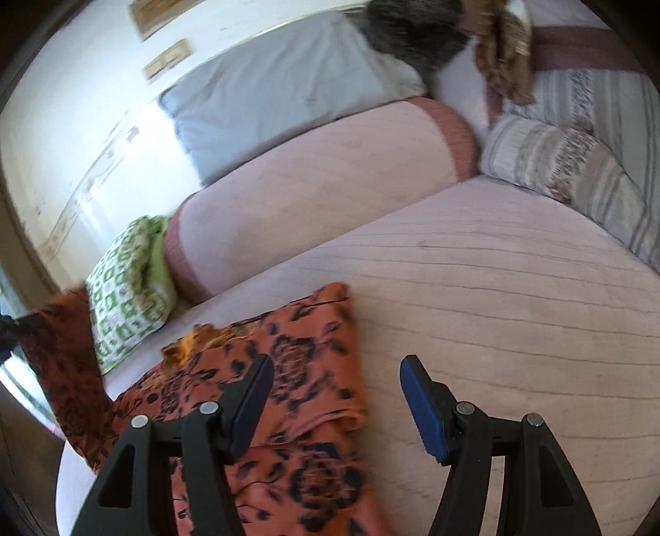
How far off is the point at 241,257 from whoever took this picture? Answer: Around 52.1 cm.
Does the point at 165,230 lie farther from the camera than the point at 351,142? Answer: Yes.
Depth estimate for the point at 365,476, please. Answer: Around 14.5 cm.
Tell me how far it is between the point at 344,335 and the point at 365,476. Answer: Around 13.4 cm.
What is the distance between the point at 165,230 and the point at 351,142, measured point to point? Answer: Around 56.4 cm.
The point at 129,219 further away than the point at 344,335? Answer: Yes.
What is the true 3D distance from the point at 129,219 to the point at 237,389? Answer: Around 102.1 cm.
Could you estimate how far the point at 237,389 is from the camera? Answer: Around 8.4 cm.
